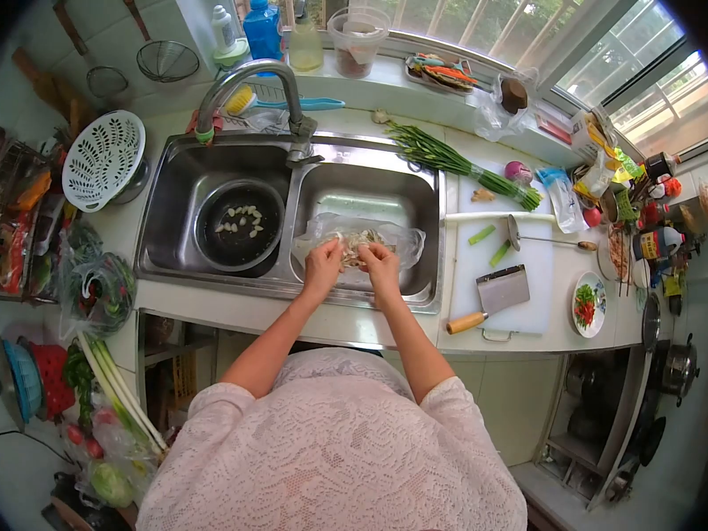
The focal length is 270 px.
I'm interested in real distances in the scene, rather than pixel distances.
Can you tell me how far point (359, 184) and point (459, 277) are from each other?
37.4cm

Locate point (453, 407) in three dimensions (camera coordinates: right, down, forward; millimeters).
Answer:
(144, 201, 333)

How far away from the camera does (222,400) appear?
0.28 metres

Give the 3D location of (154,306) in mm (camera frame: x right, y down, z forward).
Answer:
(-503, 97, 548)

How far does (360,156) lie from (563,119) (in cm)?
65.6

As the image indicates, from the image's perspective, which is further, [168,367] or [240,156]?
[168,367]

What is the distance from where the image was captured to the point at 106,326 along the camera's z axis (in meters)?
0.45

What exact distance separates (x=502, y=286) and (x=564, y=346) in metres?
0.31

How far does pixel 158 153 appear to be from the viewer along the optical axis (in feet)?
2.00

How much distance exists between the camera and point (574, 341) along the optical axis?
593 mm

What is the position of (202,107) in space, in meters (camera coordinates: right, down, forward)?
(-0.210, -0.226, 0.292)

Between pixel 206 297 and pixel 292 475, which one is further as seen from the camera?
pixel 206 297

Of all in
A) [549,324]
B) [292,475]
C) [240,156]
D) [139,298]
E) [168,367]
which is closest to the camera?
[292,475]

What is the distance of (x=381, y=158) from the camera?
0.66 m

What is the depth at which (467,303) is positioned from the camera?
1.925ft

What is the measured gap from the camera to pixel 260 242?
754 mm

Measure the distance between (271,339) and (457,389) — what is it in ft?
0.97

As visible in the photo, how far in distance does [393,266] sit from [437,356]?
0.18 metres

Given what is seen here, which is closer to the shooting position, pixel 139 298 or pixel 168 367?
pixel 139 298

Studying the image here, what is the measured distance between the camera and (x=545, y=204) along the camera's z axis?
0.64 m

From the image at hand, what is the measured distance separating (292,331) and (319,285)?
0.09 m

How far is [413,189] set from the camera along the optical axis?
2.328 feet

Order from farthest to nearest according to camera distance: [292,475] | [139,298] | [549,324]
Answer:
[549,324]
[139,298]
[292,475]
